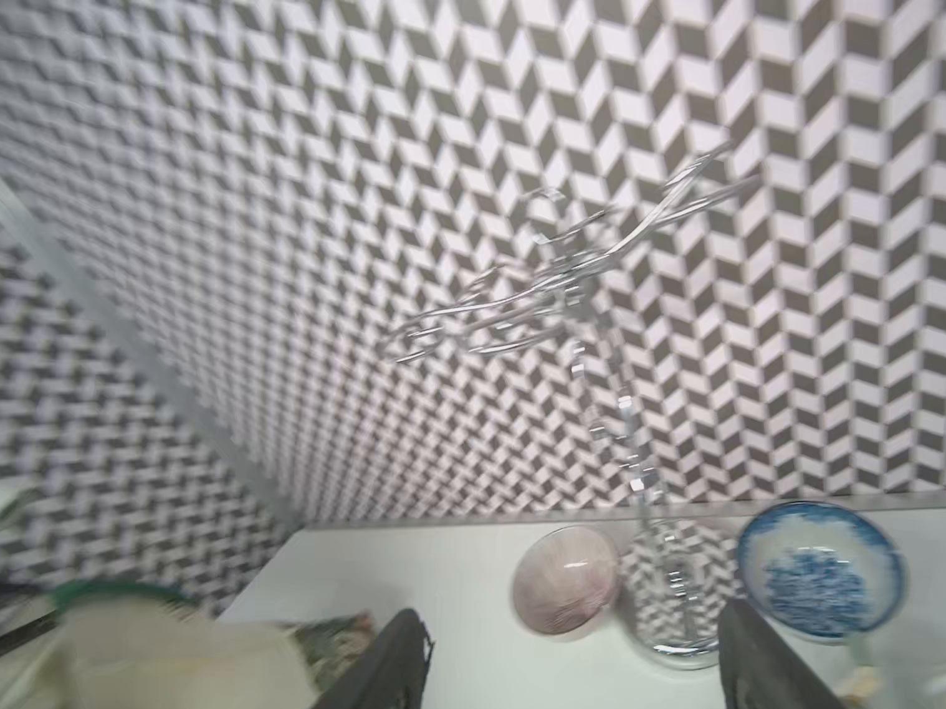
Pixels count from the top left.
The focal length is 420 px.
What left-right shift would put the TCP in line with the blue floral bowl at (819, 564)?
Right 26.8 centimeters.
